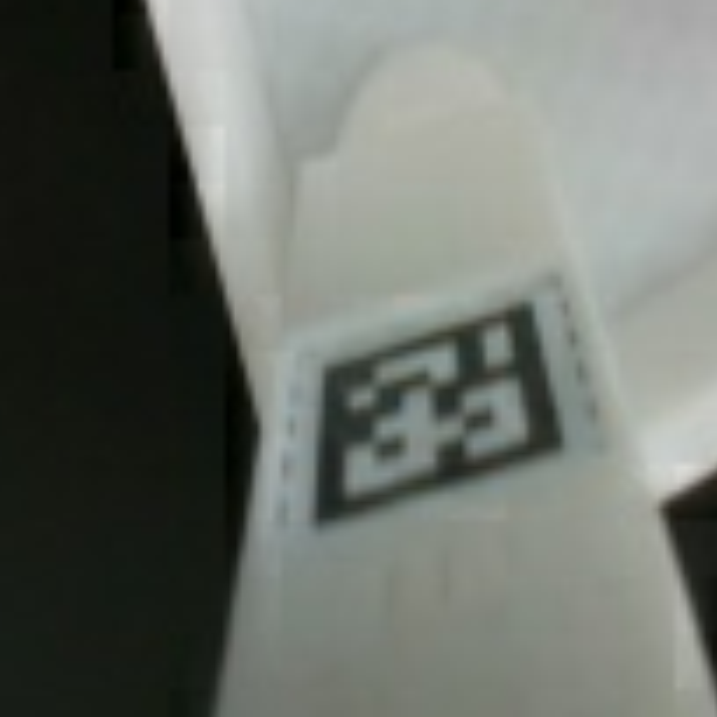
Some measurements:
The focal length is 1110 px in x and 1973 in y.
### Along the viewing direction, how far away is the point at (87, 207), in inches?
7.0 in.

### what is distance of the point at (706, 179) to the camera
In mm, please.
170 mm.

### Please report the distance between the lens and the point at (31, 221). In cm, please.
17.9 cm.

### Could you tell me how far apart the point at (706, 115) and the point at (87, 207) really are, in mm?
97 mm.

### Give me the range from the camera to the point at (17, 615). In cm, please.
19.2 cm.

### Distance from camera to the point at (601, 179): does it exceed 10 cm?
Yes.

